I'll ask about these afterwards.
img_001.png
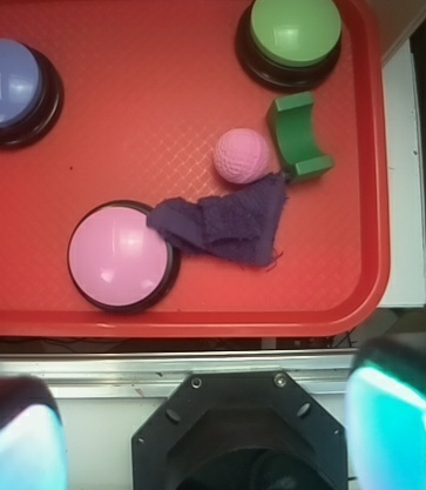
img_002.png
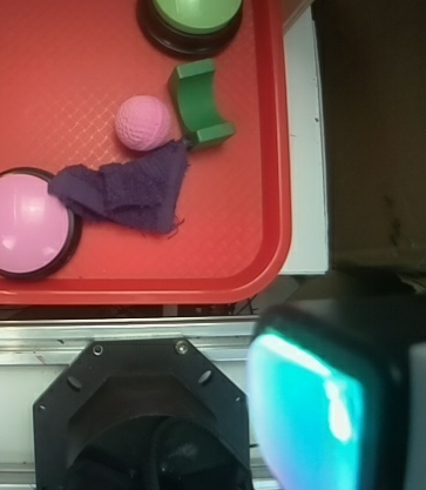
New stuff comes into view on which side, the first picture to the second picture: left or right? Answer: right
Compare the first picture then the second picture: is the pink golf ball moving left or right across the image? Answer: left
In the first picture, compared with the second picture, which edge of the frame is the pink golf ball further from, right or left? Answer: left
